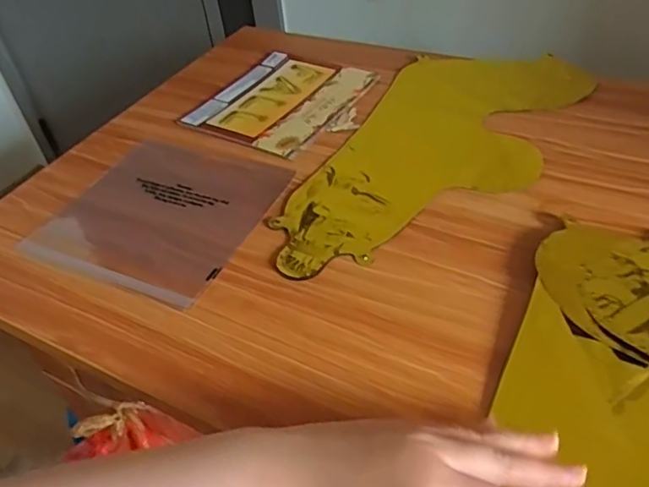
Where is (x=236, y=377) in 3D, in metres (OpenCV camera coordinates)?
(-0.063, 0.095, 0.399)

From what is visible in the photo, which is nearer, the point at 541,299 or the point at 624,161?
the point at 541,299

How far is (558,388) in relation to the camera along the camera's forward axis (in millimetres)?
363

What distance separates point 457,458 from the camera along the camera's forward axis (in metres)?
0.296

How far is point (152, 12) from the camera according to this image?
1489mm

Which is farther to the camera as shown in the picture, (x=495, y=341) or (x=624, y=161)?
(x=624, y=161)

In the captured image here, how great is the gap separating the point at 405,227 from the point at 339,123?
0.184m

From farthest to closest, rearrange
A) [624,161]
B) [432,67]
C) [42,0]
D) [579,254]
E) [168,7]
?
[168,7] → [42,0] → [432,67] → [624,161] → [579,254]

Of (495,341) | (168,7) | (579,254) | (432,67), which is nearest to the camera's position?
(495,341)

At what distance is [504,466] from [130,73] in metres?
1.576

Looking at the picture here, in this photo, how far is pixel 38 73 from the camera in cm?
149.6

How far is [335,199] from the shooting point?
0.525 m

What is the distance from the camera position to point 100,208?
1.779 ft

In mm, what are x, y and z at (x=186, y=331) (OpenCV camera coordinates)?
(-106, 67, 431)

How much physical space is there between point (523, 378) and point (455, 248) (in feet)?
0.431

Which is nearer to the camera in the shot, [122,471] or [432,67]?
[122,471]

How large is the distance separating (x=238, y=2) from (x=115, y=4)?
22.57 inches

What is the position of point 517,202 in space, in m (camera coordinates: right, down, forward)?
(0.172, -0.036, 0.499)

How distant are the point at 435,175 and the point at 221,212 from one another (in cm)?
20.8

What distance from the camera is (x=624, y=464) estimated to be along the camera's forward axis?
325mm

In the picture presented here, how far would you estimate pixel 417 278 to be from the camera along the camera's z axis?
0.447m

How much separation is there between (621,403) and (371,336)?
0.167 metres

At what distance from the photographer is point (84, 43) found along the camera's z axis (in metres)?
1.468
